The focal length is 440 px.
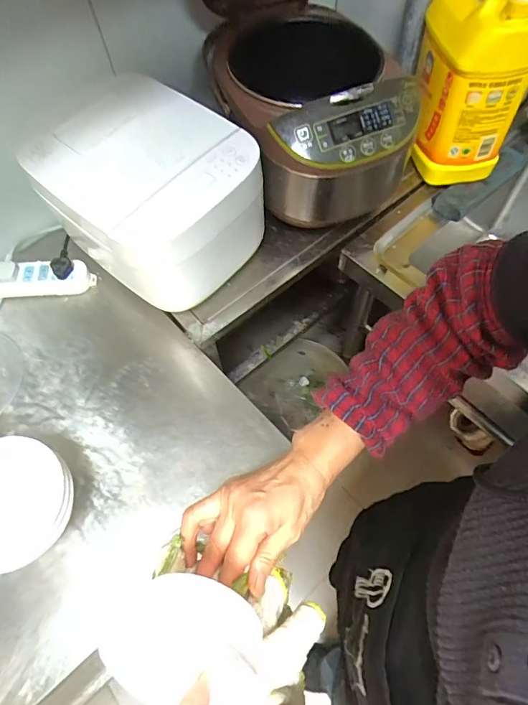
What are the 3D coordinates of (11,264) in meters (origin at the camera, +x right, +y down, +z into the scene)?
(-0.406, -0.141, 0.712)

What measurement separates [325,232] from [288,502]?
51.5 cm

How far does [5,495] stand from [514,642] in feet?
1.647

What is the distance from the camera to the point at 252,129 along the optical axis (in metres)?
0.621

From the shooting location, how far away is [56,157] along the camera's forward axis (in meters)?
0.580

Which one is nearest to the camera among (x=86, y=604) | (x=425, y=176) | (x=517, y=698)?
(x=517, y=698)

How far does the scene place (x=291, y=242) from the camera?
762mm

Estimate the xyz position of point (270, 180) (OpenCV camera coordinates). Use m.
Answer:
(0.010, -0.252, 0.651)

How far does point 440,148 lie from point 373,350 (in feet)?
1.640

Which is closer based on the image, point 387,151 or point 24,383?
point 387,151

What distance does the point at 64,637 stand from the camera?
1.698 ft

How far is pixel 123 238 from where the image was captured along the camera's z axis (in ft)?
1.717

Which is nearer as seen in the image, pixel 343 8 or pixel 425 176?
pixel 425 176

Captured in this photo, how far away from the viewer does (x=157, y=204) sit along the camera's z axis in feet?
1.780

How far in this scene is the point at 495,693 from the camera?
0.213m

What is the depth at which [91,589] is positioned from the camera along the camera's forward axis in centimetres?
54.0

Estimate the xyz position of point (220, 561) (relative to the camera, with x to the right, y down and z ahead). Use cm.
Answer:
(-3.7, 17.7, 37.7)

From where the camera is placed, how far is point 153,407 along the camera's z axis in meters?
0.644

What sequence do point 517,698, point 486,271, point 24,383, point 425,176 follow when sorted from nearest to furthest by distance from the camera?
point 517,698
point 486,271
point 24,383
point 425,176

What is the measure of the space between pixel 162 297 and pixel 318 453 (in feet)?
1.122

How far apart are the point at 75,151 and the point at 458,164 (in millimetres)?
603

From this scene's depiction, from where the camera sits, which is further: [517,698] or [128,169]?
[128,169]

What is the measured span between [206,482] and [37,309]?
0.413 metres
